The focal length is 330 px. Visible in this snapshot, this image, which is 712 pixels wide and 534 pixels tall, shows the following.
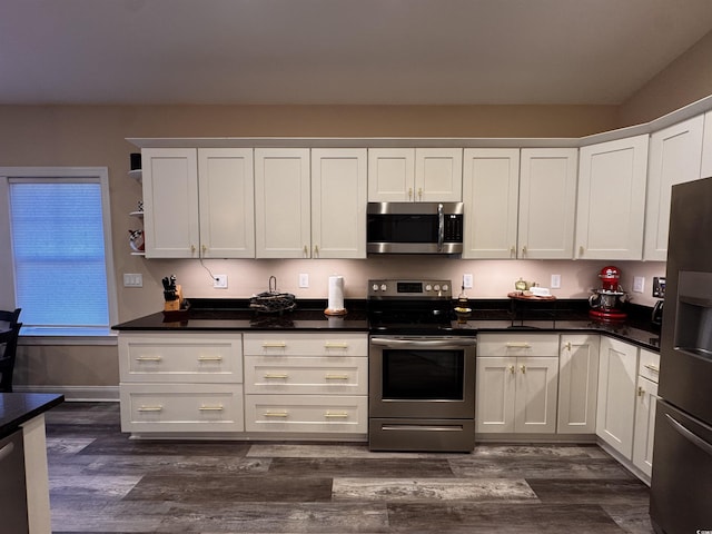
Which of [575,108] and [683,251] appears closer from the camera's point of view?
[683,251]

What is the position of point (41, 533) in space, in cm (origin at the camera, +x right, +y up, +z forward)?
(-112, -95, 118)

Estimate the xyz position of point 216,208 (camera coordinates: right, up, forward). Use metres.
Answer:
(-1.17, 0.49, 2.79)

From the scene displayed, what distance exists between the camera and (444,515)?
6.17 feet

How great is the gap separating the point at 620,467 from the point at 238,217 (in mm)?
3374

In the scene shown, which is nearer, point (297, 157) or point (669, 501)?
point (669, 501)

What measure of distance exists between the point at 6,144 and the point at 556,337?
5.00m

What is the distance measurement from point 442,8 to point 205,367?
9.73 ft

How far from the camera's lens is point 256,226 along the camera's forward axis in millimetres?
2801

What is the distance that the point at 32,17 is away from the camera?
7.20ft

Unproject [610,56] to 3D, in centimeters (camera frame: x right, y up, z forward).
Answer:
(189, 157, 247)

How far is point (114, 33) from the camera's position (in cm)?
232

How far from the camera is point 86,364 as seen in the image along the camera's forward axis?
10.5ft

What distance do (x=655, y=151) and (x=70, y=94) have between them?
183 inches

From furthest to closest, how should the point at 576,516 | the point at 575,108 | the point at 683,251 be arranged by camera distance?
1. the point at 575,108
2. the point at 576,516
3. the point at 683,251

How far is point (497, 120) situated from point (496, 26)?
860 millimetres

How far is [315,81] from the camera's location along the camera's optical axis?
2756mm

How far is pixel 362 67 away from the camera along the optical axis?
2605mm

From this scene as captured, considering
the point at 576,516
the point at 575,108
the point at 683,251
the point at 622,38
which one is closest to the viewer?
the point at 683,251

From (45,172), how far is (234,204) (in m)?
1.89

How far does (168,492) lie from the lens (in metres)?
2.05

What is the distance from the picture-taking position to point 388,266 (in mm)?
3092

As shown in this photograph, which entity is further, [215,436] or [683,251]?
[215,436]
